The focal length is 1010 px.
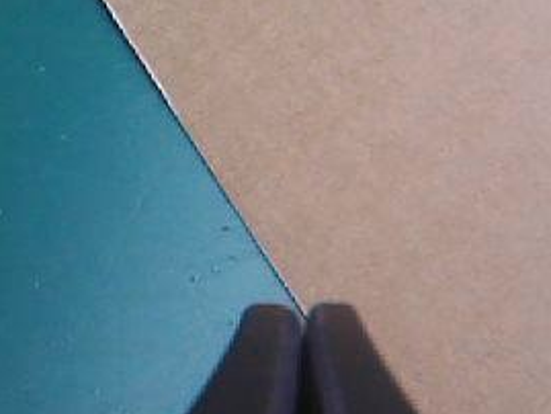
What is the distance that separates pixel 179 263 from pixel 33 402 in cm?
4.6

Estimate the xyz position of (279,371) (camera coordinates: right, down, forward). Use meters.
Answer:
(0.000, 0.016, 0.102)

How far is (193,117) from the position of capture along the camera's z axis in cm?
26.7

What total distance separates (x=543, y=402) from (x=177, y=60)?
0.13 m

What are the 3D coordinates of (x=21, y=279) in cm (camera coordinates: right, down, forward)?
(-6.2, 1.8, 25.2)

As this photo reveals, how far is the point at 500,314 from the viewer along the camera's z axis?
9.63 inches

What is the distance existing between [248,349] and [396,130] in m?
0.16

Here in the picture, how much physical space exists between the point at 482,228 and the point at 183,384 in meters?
0.08

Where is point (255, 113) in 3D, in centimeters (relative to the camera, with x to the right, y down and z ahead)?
(-0.5, -2.5, 26.8)

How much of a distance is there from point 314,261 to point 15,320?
0.07 metres

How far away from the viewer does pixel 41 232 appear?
25.6 cm

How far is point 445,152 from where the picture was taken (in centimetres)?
25.9

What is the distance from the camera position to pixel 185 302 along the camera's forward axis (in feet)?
0.82

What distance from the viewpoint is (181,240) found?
0.841 feet

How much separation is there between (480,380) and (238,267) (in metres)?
0.06

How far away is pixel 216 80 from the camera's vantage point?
0.27m

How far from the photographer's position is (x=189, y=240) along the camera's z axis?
256 mm

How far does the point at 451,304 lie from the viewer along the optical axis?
0.24 meters
